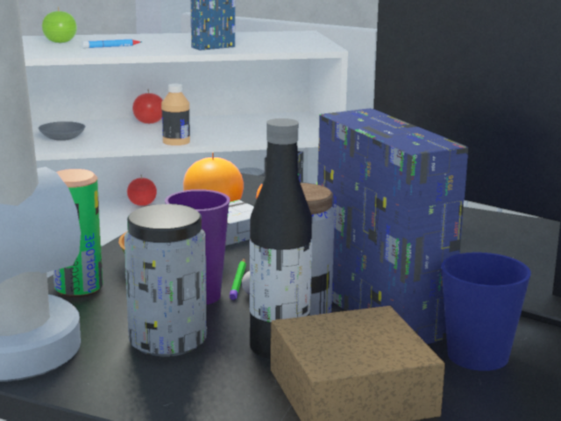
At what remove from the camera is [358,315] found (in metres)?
0.950

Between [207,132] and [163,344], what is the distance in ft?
4.568

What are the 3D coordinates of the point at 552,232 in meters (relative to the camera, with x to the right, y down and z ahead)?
(0.362, 0.030, 1.319)

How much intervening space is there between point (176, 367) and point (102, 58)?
1.265m

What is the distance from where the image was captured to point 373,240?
1010mm

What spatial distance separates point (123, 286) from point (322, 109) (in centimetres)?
134.4

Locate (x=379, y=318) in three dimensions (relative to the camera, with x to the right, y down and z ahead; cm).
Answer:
(9.3, 10.3, 94.3)

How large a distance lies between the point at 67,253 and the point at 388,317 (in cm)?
31.0

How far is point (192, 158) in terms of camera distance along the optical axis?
2509mm

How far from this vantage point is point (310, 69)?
249.4 cm

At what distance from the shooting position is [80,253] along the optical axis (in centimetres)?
108.9

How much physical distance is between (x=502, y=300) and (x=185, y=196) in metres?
0.374

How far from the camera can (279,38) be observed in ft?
7.758

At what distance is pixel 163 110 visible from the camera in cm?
220.7

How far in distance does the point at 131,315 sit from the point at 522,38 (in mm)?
509

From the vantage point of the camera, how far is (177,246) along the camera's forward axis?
0.941 metres

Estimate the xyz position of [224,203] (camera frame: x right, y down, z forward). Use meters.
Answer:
(-0.061, -0.008, 1.091)

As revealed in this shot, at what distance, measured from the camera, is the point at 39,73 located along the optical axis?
2.357 metres
